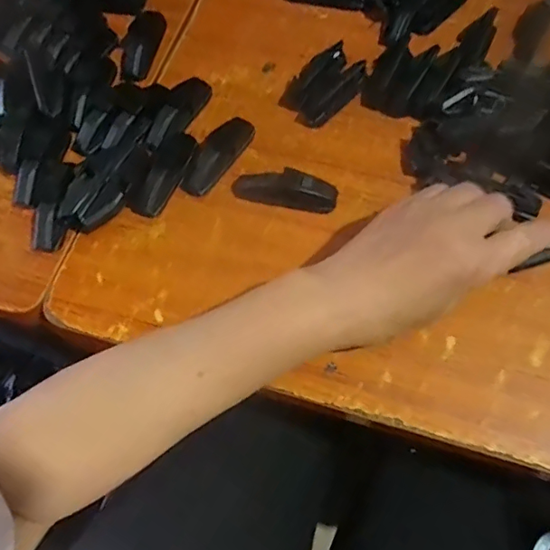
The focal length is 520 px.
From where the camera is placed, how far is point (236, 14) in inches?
18.92

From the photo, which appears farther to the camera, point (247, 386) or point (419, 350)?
point (419, 350)

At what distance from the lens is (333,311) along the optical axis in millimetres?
297

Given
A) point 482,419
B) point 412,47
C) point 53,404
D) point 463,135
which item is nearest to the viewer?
point 53,404

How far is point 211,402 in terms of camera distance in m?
0.295

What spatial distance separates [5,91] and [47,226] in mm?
135

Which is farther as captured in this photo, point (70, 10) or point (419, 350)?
point (70, 10)

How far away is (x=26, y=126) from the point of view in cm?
40.2

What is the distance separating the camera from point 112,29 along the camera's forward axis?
472 millimetres

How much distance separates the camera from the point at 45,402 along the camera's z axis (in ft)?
0.932

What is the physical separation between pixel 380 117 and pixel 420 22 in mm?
112

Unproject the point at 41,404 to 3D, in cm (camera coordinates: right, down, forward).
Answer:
(-12.9, 7.1, 28.3)

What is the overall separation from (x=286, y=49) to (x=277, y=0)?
62 millimetres

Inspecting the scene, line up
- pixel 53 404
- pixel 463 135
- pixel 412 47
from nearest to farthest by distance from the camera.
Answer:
1. pixel 53 404
2. pixel 463 135
3. pixel 412 47

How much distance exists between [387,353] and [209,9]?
0.362 meters

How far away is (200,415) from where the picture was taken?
0.979ft

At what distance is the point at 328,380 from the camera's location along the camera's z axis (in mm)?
332

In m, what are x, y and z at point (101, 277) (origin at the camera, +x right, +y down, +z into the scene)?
(-0.122, 0.002, 0.364)

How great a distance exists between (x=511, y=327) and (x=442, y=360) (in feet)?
0.177

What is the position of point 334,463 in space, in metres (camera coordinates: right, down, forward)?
(0.050, 0.159, 0.435)

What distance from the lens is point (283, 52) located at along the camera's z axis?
0.458 m

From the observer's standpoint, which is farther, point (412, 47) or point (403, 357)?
point (412, 47)

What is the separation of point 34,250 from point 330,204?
0.712 ft
